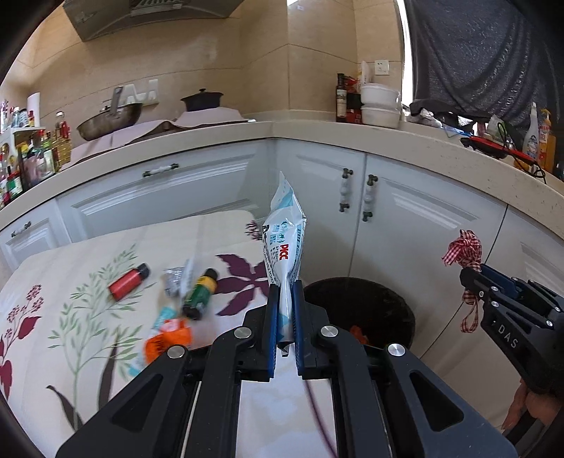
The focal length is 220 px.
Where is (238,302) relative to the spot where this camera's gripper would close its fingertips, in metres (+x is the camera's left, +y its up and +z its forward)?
(0.052, -0.040, 0.101)

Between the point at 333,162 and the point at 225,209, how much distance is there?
0.42 m

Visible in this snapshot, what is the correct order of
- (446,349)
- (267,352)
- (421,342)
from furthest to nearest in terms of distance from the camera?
(421,342) → (446,349) → (267,352)

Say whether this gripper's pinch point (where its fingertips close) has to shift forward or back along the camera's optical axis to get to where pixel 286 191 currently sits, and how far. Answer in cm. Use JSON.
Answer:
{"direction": "forward", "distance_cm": 2.8}

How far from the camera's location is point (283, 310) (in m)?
0.10

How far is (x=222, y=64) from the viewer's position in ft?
2.99

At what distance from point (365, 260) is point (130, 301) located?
0.55 metres

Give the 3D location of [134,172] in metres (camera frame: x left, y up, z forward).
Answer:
(0.453, 0.194, 0.515)

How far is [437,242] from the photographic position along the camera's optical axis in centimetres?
37.0

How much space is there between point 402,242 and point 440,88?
2.651 ft

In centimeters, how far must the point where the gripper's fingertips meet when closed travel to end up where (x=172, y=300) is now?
17.5

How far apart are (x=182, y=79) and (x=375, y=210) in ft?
3.79

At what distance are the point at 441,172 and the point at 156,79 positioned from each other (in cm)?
118.4

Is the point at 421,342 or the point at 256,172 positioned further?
the point at 256,172

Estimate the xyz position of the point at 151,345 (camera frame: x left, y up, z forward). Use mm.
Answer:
(112, -91, 139)

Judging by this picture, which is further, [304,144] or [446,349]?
[304,144]

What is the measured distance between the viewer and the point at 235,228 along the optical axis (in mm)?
382

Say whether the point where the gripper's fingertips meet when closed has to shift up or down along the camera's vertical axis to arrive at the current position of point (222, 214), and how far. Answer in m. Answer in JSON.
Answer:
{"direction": "up", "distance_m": 0.080}

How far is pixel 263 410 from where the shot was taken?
12.9 centimetres

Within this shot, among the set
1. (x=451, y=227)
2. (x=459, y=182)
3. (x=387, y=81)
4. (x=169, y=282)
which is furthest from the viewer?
(x=387, y=81)

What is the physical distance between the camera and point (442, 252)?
1.200 ft

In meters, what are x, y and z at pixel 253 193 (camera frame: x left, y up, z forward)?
(0.117, 0.163, 0.802)

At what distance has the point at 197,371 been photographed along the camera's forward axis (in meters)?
0.06

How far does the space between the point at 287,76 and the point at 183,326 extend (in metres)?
0.92

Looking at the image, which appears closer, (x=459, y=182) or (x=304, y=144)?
(x=459, y=182)

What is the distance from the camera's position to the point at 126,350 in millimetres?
160

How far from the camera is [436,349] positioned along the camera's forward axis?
413 millimetres
